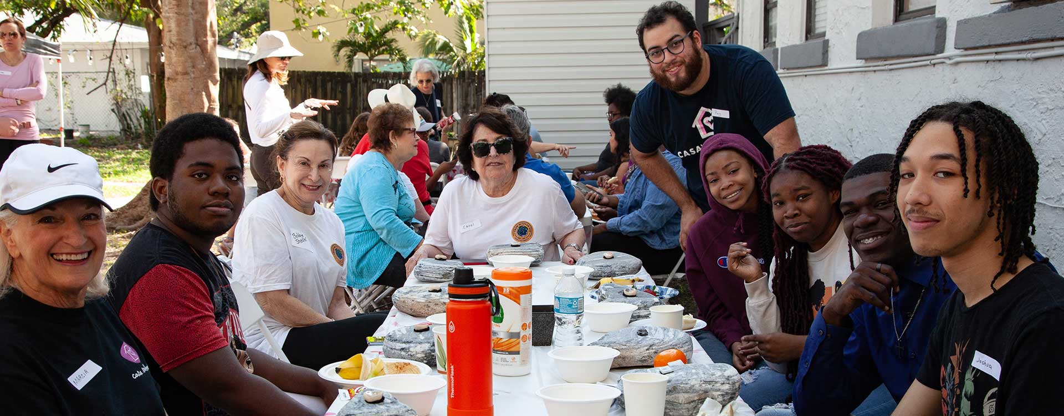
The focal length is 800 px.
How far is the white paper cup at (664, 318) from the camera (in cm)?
278.3
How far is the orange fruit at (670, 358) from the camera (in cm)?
231.6
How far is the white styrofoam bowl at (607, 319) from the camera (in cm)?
281.8
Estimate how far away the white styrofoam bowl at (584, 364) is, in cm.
222.5
